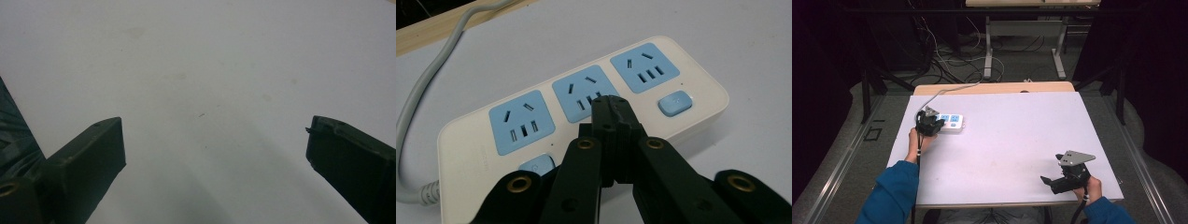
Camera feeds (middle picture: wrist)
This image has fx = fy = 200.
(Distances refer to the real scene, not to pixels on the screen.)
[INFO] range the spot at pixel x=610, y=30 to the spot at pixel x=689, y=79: 104 mm
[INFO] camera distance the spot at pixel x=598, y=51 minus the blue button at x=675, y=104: 71 mm
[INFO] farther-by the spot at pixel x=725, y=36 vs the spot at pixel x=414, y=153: 28 mm
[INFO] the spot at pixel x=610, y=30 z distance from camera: 197 mm
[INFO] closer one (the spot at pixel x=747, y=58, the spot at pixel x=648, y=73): the spot at pixel x=648, y=73
